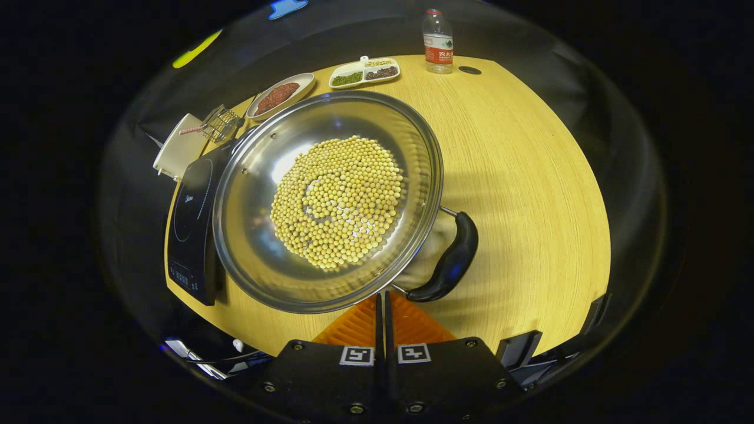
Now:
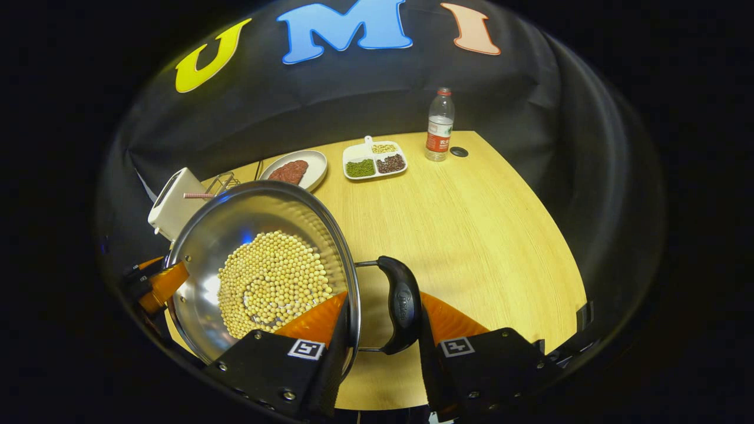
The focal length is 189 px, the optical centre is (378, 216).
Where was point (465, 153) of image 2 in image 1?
[477, 72]
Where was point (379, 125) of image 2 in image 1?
[378, 49]
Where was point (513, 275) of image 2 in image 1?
[521, 209]
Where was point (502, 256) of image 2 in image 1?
[508, 179]
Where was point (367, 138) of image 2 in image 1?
[363, 57]
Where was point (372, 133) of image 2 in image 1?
[371, 55]
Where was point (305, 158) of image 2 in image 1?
[296, 80]
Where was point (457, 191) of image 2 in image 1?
[458, 100]
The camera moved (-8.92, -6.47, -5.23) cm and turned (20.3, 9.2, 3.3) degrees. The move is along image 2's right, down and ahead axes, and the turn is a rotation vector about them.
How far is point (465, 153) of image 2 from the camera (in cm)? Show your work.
In image 1: (477, 72)
Lens distortion: too large to triangulate
Estimated depth ≈ 45.5 cm
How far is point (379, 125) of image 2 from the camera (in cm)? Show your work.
In image 1: (378, 49)
Lens distortion: too large to triangulate
Estimated depth ≈ 49.7 cm
